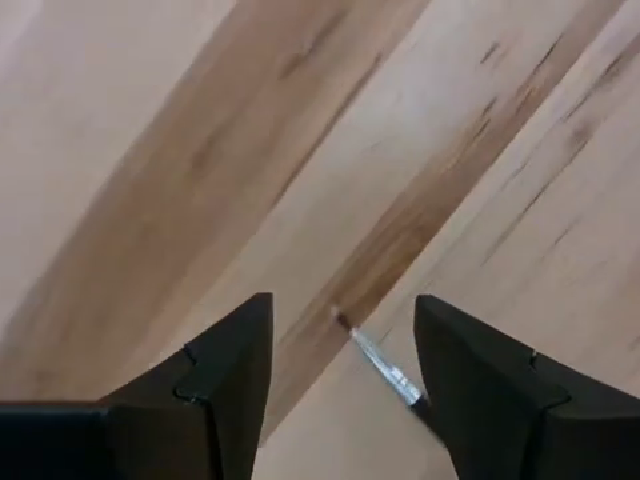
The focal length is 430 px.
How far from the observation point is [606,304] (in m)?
0.144

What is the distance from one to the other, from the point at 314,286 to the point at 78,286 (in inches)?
2.89

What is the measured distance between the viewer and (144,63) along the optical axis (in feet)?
0.408

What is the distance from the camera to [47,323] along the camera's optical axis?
13.1cm

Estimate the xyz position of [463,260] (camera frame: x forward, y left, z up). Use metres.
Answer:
(0.139, -0.045, -0.007)

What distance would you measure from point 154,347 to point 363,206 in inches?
3.14

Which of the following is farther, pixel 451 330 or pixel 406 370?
pixel 406 370

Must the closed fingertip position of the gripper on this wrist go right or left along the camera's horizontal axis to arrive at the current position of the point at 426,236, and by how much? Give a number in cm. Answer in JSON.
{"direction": "right", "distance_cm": 2.8}

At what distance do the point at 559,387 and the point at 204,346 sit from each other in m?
0.056

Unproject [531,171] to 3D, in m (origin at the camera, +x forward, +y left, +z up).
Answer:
(0.137, -0.066, 0.021)

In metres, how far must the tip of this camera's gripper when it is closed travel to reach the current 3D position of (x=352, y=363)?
0.037

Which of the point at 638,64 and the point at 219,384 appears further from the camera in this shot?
the point at 638,64

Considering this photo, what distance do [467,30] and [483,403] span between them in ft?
0.357

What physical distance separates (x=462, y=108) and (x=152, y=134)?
0.093 metres

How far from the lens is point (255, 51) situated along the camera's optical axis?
4.98 inches

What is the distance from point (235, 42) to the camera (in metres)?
0.126

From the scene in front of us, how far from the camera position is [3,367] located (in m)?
0.132

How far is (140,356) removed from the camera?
0.135 meters

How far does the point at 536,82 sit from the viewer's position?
0.133 metres

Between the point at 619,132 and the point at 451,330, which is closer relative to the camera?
the point at 451,330

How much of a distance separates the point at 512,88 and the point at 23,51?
0.145 meters

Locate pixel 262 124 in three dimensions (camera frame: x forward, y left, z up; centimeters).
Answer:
(12.9, 1.7, 3.4)

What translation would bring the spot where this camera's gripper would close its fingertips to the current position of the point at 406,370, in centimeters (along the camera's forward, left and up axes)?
(3.2, -2.2, -2.2)

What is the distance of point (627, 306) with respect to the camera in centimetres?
14.5

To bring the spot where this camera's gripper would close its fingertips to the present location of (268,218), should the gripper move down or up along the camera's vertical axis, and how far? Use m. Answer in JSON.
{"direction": "up", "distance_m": 0.027}
